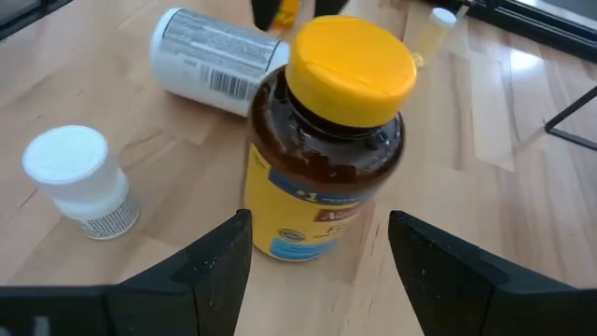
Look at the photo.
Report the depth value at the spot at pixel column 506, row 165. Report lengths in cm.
29.6cm
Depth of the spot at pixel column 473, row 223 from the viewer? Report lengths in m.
0.248m
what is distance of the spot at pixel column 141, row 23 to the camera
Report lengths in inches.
11.9in
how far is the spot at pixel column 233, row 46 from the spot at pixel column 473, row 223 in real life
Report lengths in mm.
233mm
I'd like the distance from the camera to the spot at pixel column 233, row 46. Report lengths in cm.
20.9cm
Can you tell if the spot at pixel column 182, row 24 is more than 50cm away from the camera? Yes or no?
no
